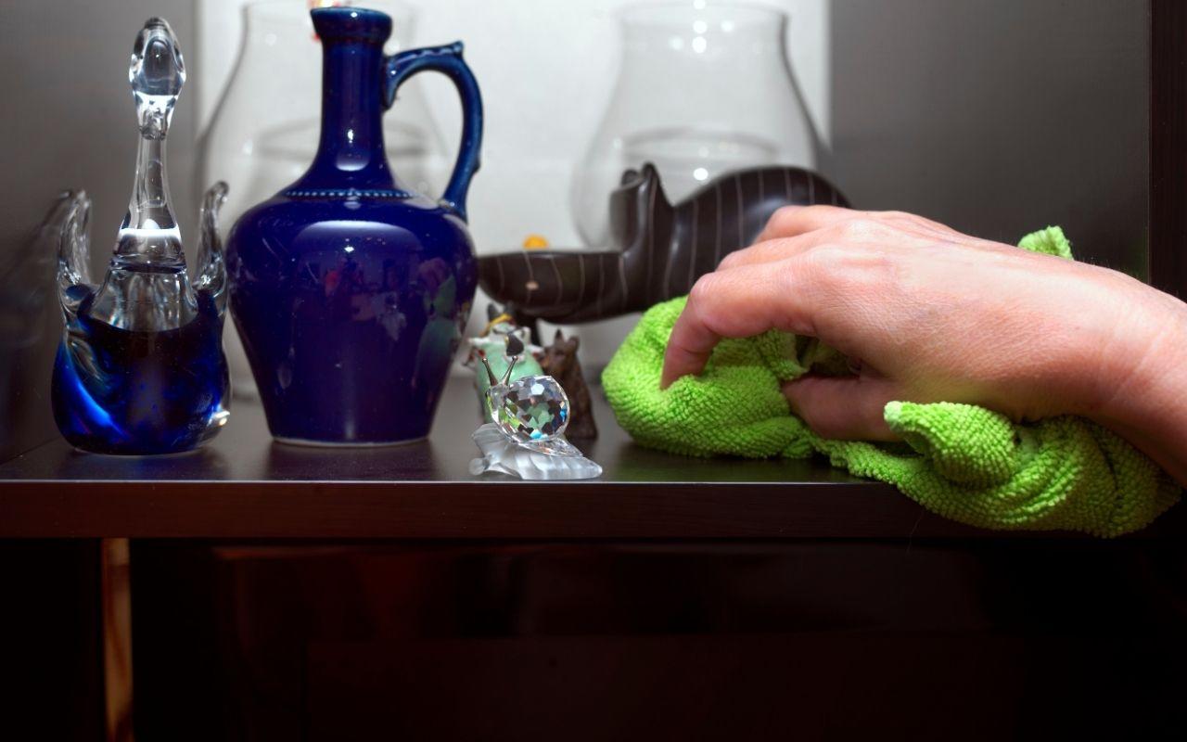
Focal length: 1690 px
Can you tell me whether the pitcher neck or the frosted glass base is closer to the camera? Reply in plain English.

The frosted glass base, by the look of it.

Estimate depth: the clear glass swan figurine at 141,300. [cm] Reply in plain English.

Around 56.6 cm.

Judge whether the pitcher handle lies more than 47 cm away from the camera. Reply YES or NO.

YES

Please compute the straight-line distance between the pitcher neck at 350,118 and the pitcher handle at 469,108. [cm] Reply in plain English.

Around 5.7 cm.

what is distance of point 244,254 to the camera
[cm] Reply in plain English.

Somewhere near 59.9 cm.

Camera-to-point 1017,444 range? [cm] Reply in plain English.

Around 51.6 cm.

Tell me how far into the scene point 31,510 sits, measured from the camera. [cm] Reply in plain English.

The depth is 51.1 cm.

